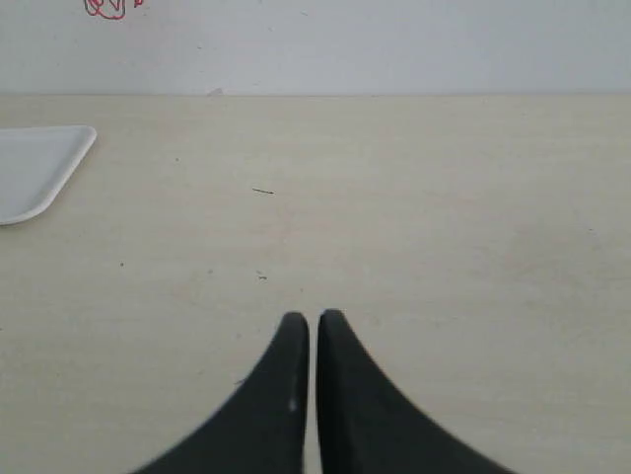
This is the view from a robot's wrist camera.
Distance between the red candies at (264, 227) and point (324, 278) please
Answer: I can't see the red candies here.
